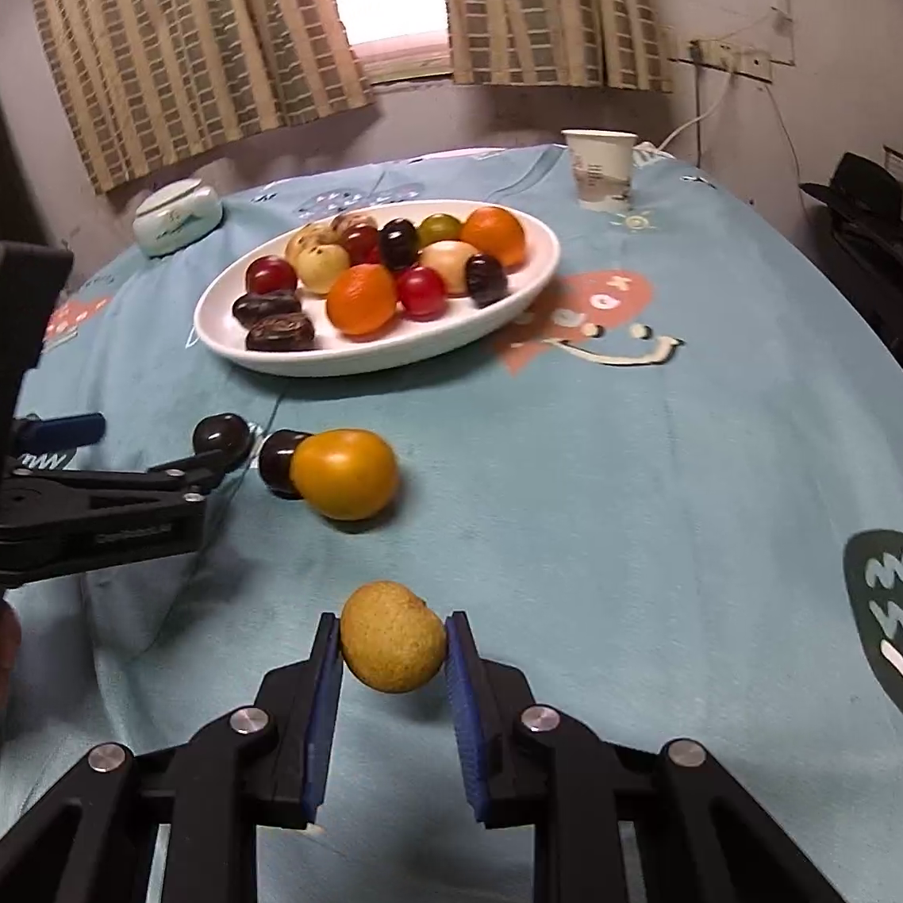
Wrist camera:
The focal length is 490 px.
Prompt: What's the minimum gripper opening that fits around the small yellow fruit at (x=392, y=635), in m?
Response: 0.027m

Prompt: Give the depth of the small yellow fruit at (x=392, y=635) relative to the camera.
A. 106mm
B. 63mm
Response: A

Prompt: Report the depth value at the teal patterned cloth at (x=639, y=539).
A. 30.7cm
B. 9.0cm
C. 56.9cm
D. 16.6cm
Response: D

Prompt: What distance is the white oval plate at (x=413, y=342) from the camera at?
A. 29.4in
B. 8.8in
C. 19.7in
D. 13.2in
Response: B

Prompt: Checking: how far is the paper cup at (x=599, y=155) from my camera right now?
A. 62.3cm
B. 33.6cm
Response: B

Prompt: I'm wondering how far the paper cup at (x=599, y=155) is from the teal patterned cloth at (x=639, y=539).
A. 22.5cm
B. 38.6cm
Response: B

